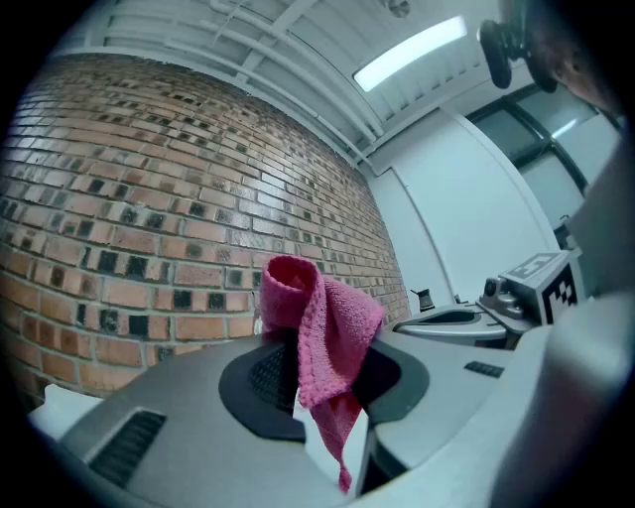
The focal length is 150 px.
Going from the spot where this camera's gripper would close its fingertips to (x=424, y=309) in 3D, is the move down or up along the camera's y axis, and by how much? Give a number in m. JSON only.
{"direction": "down", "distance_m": 0.277}

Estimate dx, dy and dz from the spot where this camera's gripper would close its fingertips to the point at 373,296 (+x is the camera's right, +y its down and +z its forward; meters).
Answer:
(0.311, 0.201, 0.720)

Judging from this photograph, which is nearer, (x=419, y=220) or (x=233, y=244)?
(x=233, y=244)

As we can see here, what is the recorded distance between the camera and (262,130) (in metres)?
0.660

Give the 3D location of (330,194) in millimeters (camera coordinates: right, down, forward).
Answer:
(75, -366, 906)

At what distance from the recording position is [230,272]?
0.357 meters

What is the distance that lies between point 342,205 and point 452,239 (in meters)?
1.053

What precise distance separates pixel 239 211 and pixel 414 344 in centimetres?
50.8

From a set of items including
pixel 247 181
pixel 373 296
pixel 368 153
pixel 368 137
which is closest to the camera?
pixel 247 181

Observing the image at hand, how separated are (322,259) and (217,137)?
2.222 feet

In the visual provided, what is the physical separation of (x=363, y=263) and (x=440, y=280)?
86.4 centimetres

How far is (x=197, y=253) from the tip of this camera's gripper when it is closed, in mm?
371

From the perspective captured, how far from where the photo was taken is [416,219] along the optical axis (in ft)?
4.378

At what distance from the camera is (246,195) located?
469mm

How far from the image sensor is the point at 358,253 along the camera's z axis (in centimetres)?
87.8

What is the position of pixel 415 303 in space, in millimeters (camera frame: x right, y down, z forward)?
(908, 476, 1235)

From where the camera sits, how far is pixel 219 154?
1.423 feet

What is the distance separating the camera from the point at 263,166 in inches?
22.65

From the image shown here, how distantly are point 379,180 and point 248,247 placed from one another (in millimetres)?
1811

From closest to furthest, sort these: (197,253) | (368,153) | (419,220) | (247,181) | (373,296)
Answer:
(197,253) < (247,181) < (373,296) < (419,220) < (368,153)

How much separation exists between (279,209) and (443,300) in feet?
4.809

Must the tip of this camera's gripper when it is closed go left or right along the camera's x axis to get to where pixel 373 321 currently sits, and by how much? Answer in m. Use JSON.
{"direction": "right", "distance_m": 0.019}

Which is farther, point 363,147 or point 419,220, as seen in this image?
point 363,147

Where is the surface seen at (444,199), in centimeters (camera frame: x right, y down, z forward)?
(119.1, -50.6, 114.0)

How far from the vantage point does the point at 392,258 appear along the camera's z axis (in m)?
1.332

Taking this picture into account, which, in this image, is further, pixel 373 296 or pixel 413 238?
pixel 413 238

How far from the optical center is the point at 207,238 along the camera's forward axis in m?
0.340
